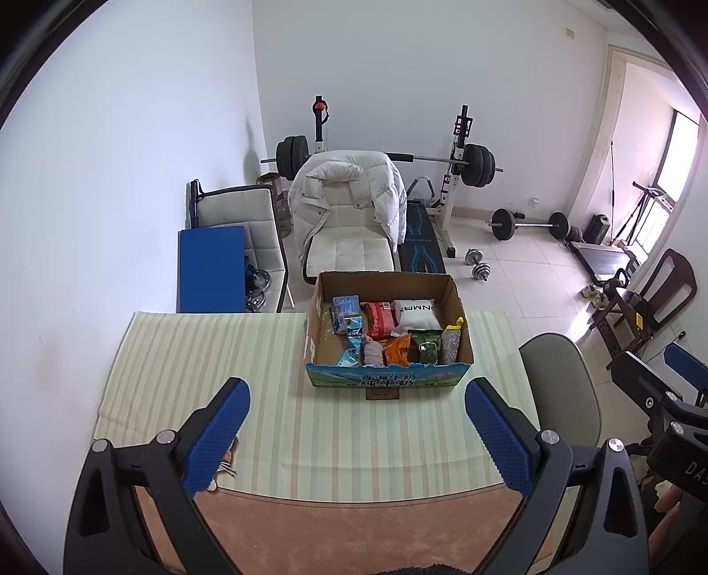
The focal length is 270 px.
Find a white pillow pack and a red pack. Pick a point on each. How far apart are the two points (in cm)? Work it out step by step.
White pillow pack: at (416, 312), depth ~ 62.3 cm
Red pack: at (377, 318), depth ~ 64.8 cm
Gap in the image plane ~ 9.0 cm
Depth gap = 64.8 - 62.3 = 2.5 cm
Total distance = sqrt(gap in the image plane**2 + depth gap**2) = sqrt(9.0**2 + 2.5**2) = 9.3 cm
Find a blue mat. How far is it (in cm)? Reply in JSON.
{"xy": [211, 270], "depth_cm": 99.3}
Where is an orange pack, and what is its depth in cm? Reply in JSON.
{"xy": [397, 349], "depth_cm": 56.6}
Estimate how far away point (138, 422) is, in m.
0.470
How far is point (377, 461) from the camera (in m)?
0.468
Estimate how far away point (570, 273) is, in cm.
187.3
